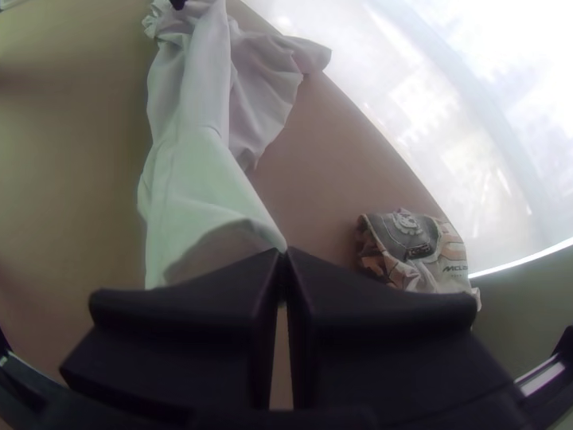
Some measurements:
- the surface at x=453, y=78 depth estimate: 0.527 metres
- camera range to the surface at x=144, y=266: 0.299 metres
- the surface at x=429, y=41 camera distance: 0.508 metres
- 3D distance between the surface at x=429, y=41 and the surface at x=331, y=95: 0.314 metres
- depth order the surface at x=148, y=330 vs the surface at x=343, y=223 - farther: The surface at x=343, y=223
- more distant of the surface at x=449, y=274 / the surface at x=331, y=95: The surface at x=331, y=95
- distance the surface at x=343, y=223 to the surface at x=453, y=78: 0.482 metres
